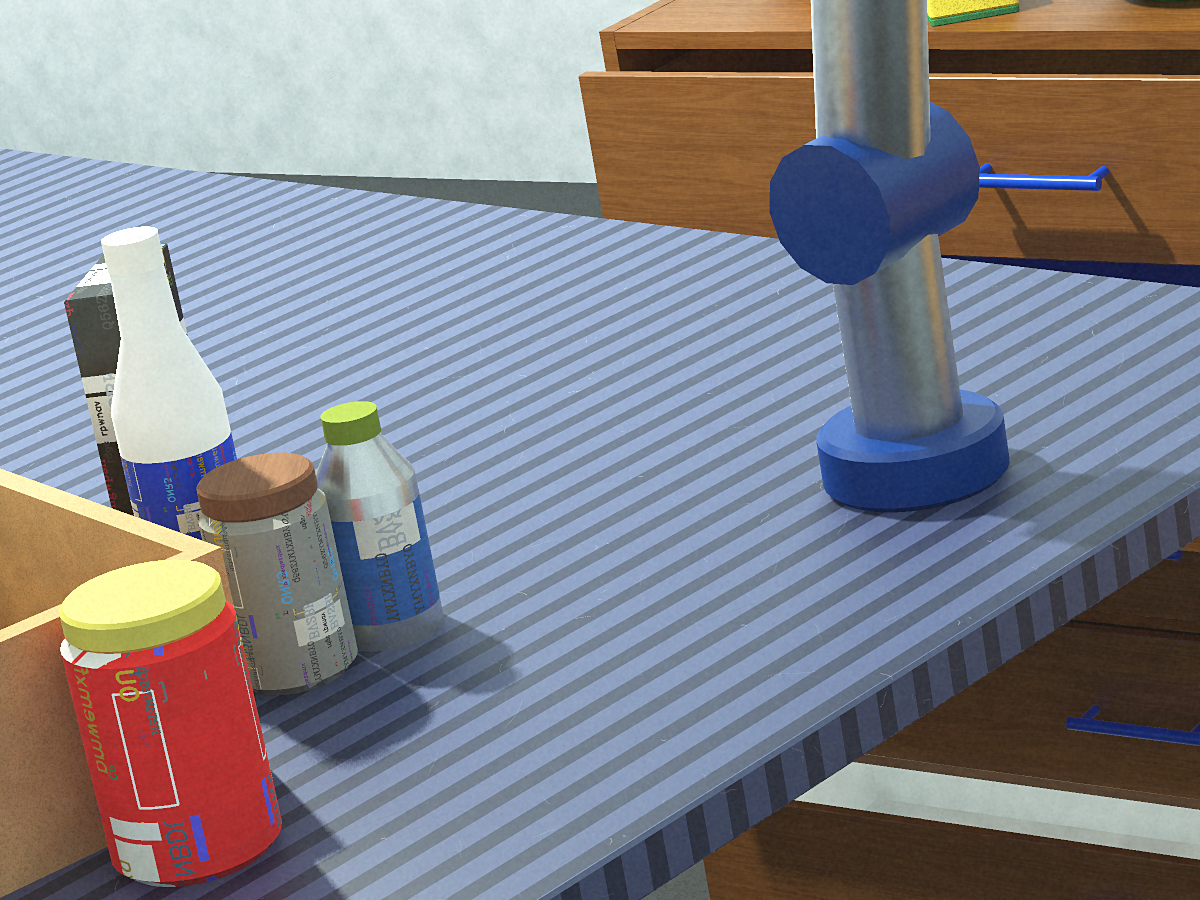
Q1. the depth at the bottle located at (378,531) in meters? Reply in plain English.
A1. Roughly 1.83 m from the viewpoint.

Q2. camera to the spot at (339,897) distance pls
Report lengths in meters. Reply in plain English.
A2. Close to 1.60 m.

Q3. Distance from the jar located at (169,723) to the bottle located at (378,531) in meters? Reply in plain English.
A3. Roughly 0.26 m.

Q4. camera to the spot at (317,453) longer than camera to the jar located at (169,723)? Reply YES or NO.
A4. YES

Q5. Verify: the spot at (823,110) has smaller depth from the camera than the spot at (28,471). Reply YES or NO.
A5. YES

